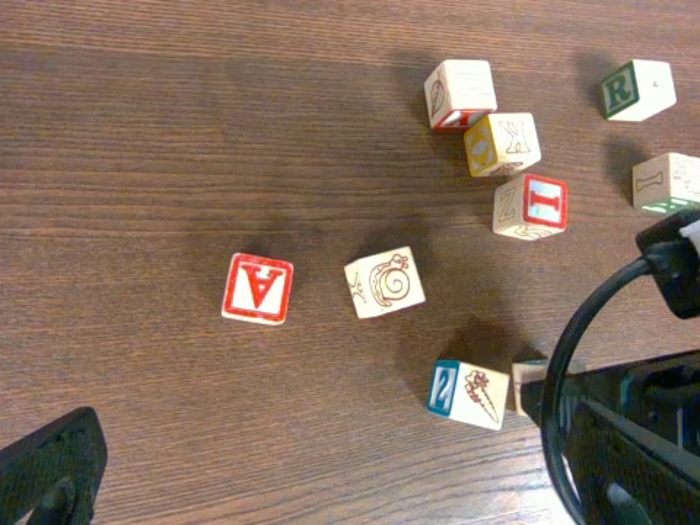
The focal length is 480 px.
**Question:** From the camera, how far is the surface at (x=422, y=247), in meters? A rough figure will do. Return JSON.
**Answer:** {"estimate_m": 0.29}

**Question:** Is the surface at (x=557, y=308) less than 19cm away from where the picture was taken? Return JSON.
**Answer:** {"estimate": false}

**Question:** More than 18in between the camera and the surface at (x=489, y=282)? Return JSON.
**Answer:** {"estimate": false}

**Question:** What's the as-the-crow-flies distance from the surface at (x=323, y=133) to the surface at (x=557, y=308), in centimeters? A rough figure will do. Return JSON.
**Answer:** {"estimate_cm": 19}

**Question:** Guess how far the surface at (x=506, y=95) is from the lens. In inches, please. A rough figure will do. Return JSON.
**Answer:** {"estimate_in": 13}

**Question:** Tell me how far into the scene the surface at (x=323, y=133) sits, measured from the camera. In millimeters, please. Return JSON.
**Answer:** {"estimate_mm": 282}

